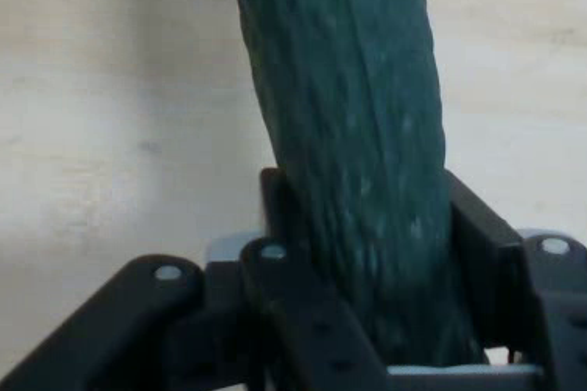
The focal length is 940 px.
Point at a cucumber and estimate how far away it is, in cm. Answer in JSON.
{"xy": [337, 52], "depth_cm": 16.5}
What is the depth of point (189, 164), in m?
0.248
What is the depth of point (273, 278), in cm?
13.6
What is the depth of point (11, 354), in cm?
22.6
